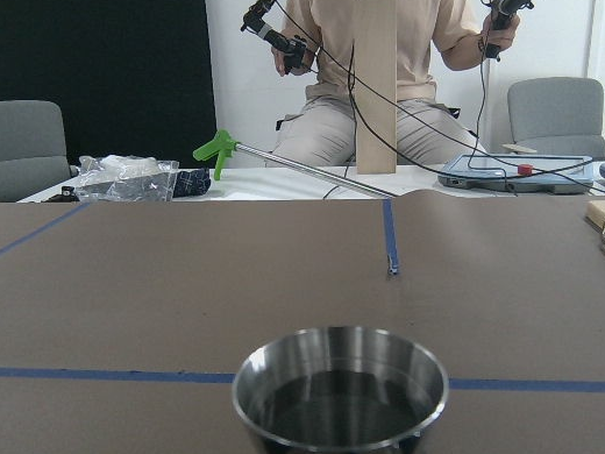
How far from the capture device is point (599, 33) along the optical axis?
2.343 meters

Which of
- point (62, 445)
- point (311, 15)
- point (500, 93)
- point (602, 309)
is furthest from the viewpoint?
point (500, 93)

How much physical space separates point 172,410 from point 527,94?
2.338m

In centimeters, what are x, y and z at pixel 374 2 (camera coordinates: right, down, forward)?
(15.5, -48.6, 118.0)

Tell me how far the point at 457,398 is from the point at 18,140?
7.835 ft

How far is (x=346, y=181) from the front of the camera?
1.026 metres

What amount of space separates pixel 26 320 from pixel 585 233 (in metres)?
0.512

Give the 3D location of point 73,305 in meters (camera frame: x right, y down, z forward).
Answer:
(-0.183, 0.063, 0.437)

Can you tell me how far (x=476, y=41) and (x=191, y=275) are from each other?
136.2 centimetres

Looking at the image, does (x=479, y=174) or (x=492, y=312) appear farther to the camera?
(x=479, y=174)

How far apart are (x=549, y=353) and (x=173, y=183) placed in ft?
2.682

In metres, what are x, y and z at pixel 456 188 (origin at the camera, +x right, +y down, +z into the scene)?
(0.322, -0.082, 1.127)

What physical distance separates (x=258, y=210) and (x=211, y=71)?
1.937m

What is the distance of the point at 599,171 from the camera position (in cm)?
114.0

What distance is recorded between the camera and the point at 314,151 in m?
1.504

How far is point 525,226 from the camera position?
0.562m

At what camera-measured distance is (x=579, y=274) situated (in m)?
0.444

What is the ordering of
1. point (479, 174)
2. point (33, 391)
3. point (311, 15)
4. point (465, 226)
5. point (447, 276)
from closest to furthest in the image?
point (33, 391), point (447, 276), point (465, 226), point (479, 174), point (311, 15)

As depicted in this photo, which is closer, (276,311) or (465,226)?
(276,311)

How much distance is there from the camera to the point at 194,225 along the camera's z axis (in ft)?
2.048

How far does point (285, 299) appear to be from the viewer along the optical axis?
42.6 cm

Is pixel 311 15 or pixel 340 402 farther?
pixel 311 15

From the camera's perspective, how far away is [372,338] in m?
0.138
